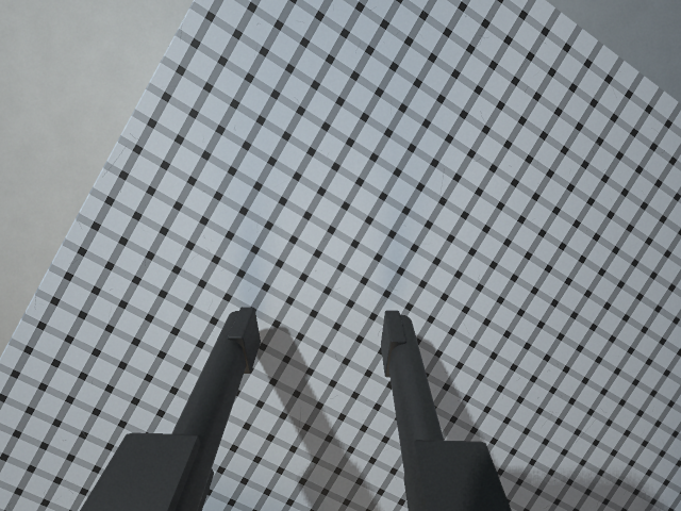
Input: Depth of pixel [629, 270] from the viewer, in millimeters?
Output: About 182mm.
Input: What's the camera depth reading for pixel [625, 388], in millimeters?
Output: About 190mm.
Input: Is pixel [63, 66] further back in the scene than pixel [544, 14]?
Output: Yes.
Input: please estimate depth for pixel [250, 51]
Measure in millimeters.
Output: About 154mm.
